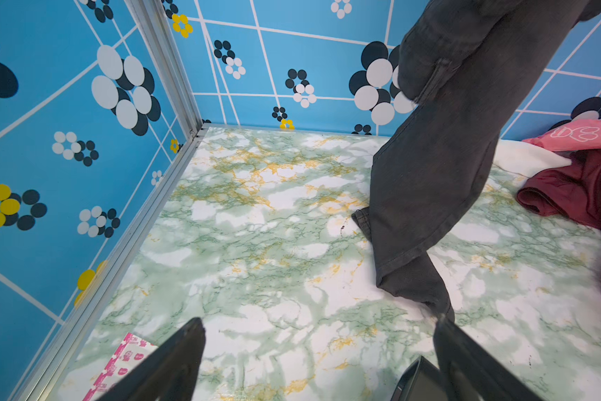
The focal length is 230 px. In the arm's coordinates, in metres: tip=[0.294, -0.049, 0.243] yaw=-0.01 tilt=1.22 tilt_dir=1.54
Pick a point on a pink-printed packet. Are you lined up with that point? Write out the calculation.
Pink-printed packet: at (134, 348)
Spot straight below the gripper: (303, 394)
Error right in the image: about -0.202 m
Error up in the image: about 0.043 m
Image right, in the arm's axes = (cos(yaw), sin(yaw)) = (cos(-0.01), sin(-0.01)) = (1.000, -0.010)
Image up, in the arm's axes = (-sin(yaw), cos(yaw)) = (0.010, 1.000)
Move = error right * image right + error up * image up = -0.202 * (1.000, -0.010) + 0.043 * (0.010, 1.000) = (-0.202, 0.045) m
New position = tip + move = (0.294, -0.049) + (-0.202, 0.045) = (0.092, -0.004) m
Length of the move = sqrt((-0.202)^2 + 0.045^2) = 0.207 m
Lined up (within 0.02 m)? 0.207 >= 0.02, so no
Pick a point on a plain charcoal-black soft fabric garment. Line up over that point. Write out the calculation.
Plain charcoal-black soft fabric garment: at (479, 48)
Spot straight below the gripper: (303, 394)
Error right in the image: about 0.148 m
Error up in the image: about 0.204 m
Image right, in the arm's axes = (cos(yaw), sin(yaw)) = (cos(-0.01), sin(-0.01)) = (1.000, -0.010)
Image up, in the arm's axes = (-sin(yaw), cos(yaw)) = (0.010, 1.000)
Move = error right * image right + error up * image up = 0.148 * (1.000, -0.010) + 0.204 * (0.010, 1.000) = (0.150, 0.203) m
New position = tip + move = (0.294, -0.049) + (0.150, 0.203) = (0.444, 0.154) m
Length of the move = sqrt(0.150^2 + 0.203^2) = 0.252 m
Lined up before the move (within 0.02 m)? 0.252 >= 0.02, so no
